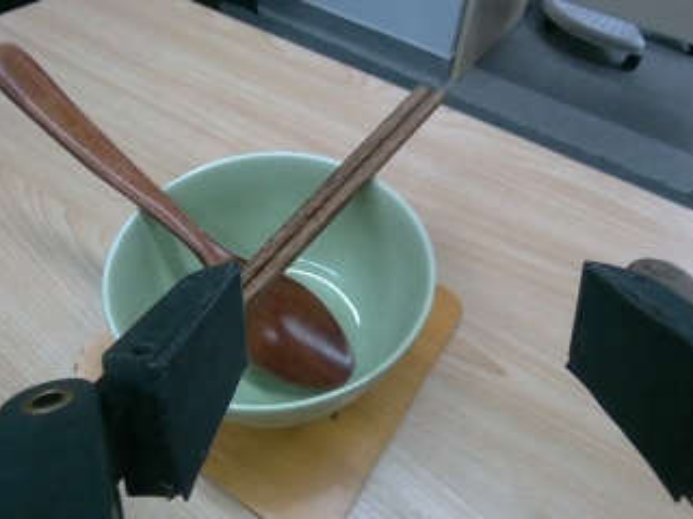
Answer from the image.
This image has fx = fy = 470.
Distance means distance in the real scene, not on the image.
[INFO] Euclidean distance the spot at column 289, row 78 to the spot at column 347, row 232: 8 inches
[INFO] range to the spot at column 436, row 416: 8 inches
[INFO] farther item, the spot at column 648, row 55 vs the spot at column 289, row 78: the spot at column 648, row 55
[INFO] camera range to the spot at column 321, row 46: 61 inches
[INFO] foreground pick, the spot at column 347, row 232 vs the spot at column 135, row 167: the spot at column 135, row 167
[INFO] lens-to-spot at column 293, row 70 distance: 15 inches
